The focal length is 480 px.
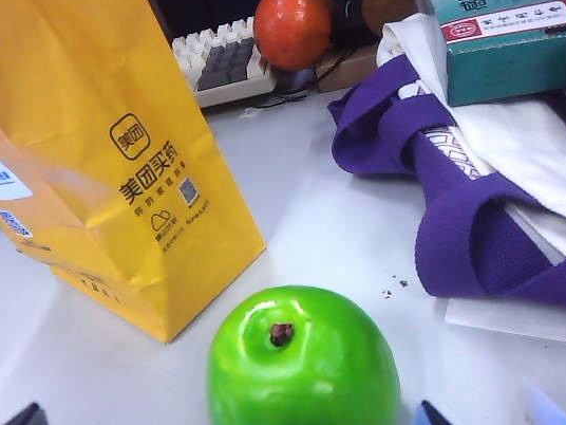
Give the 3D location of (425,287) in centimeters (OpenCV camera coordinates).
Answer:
(7.4, 3.9, 25.2)

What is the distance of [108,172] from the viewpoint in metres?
0.24

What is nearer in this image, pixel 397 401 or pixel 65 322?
pixel 397 401

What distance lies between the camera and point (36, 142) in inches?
8.35

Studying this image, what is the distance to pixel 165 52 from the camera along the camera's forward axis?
24.5 cm

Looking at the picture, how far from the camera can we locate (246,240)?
0.32 m

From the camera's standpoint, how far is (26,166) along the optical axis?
0.22 metres

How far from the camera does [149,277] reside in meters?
0.27

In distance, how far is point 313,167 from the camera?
15.81 inches

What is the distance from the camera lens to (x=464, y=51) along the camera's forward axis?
265 millimetres

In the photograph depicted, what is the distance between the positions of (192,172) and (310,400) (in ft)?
0.49

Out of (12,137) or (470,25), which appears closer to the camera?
(12,137)

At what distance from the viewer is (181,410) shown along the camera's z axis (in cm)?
25.2

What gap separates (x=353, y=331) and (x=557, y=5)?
0.704 ft

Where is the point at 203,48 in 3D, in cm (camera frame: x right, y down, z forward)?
(-9.5, -19.6, 57.8)

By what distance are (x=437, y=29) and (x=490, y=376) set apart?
197 mm

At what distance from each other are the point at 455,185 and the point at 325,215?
113 mm

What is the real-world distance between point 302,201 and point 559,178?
0.18m

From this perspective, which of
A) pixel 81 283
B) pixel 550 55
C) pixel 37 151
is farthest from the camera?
pixel 81 283

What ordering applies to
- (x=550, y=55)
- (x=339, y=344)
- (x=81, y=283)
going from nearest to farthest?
(x=339, y=344), (x=550, y=55), (x=81, y=283)

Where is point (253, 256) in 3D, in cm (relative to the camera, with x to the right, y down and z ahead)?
(-2.0, 3.0, 32.8)

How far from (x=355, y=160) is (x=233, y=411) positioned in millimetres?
225

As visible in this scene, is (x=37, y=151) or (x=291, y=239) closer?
(x=37, y=151)
